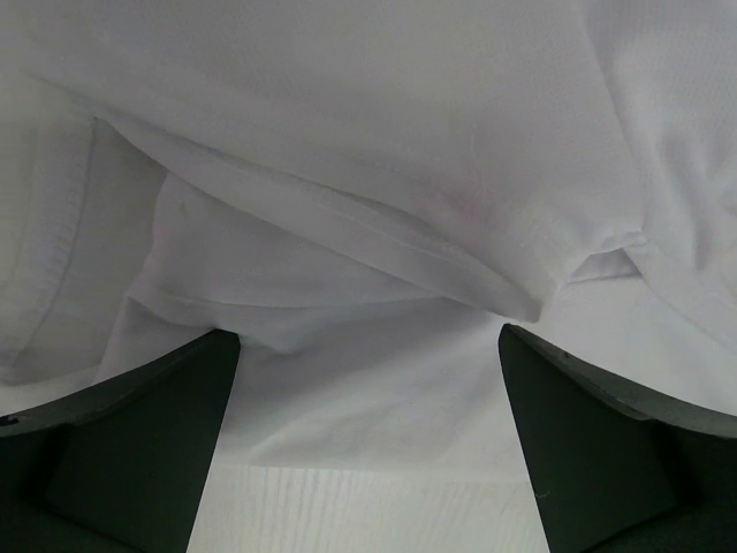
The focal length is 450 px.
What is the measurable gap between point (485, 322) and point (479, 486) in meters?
0.09

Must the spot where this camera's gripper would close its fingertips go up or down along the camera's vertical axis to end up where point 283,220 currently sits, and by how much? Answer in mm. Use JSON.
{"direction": "up", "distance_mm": 37}

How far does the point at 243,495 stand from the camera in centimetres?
17.8

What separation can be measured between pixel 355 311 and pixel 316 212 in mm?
35

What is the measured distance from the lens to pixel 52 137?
0.12 meters

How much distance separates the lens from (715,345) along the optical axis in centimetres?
17.8

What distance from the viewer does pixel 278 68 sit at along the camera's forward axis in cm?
12.6

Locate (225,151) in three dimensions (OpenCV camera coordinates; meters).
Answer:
(-0.041, -0.039, 0.129)

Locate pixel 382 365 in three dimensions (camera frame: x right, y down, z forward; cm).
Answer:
(0.5, 2.7, 15.2)

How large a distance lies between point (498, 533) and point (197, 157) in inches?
8.34

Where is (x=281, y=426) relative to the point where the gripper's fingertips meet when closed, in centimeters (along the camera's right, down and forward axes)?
(-2.7, 3.0, 0.3)

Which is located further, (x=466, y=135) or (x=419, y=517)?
(x=419, y=517)

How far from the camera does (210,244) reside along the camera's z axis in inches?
5.33

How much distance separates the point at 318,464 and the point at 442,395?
0.05 m

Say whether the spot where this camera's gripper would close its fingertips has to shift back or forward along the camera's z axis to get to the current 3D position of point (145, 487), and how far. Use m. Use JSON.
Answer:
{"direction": "back", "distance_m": 0.058}

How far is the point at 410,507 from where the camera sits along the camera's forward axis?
198 millimetres

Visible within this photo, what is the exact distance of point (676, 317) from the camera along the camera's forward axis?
172 millimetres

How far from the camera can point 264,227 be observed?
0.446ft

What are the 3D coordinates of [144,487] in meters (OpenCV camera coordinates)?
(-0.045, 0.041, 0.091)

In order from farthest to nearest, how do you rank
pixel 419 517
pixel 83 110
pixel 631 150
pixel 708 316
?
1. pixel 419 517
2. pixel 708 316
3. pixel 631 150
4. pixel 83 110

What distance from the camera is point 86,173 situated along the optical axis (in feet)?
0.43

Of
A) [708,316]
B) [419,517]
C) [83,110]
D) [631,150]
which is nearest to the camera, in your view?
[83,110]

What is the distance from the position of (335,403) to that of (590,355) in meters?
0.10

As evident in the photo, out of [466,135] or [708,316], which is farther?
[708,316]

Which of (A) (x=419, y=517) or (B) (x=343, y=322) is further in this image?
(A) (x=419, y=517)

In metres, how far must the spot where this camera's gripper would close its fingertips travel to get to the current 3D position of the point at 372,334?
0.005

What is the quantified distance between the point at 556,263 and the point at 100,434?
135 mm
